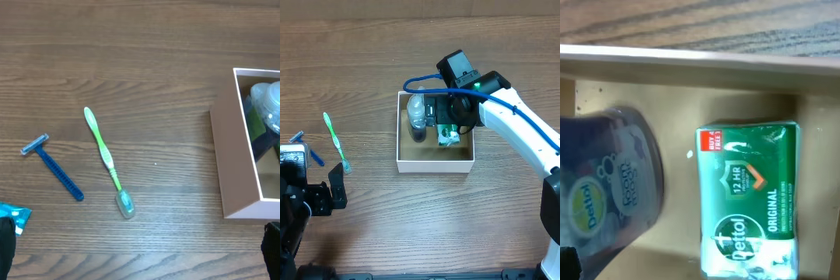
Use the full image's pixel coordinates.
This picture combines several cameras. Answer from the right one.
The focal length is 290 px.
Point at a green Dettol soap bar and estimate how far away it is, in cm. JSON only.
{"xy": [747, 197], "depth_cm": 15.2}
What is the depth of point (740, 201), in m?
0.153
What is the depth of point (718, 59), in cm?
7.8
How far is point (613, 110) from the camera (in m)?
0.173
